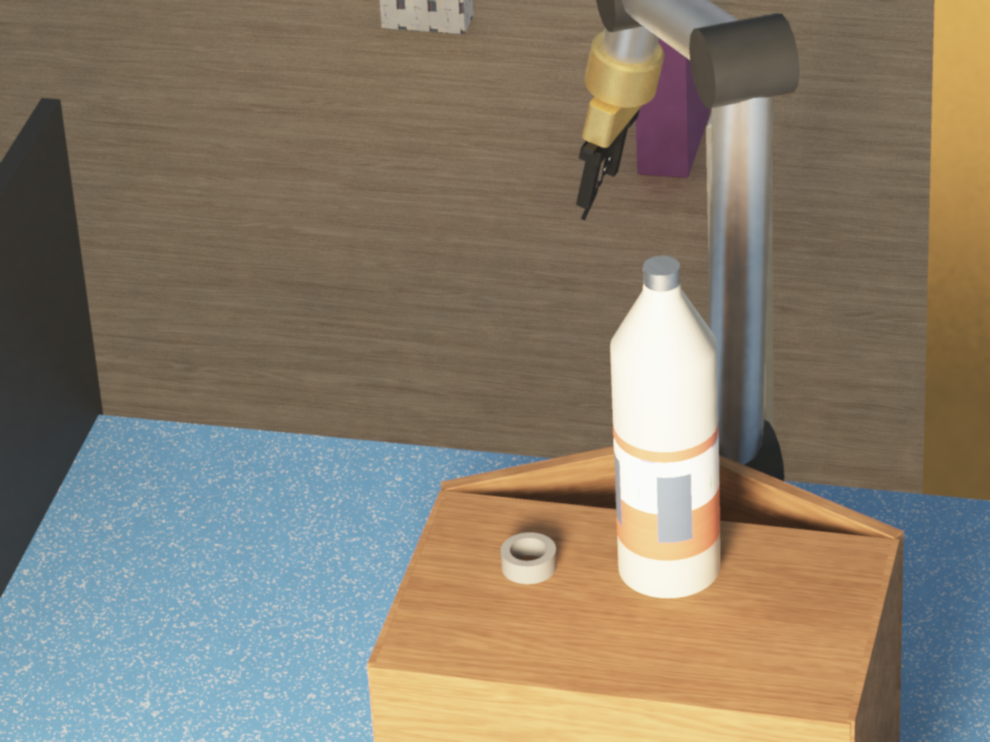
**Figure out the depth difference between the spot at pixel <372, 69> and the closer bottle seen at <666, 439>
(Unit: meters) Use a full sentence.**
How much farther the spot at pixel <372, 69> is than the bottle seen at <666, 439> from the camera: 3.25 m.

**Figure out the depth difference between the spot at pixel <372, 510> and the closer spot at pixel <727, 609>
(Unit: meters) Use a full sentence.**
How much farther the spot at pixel <372, 510> is than the spot at pixel <727, 609> from the camera: 0.59 m.

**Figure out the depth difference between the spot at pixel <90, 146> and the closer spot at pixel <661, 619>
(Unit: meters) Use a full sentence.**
How much farther the spot at pixel <90, 146> is than the spot at pixel <661, 619> from the camera: 3.02 m.

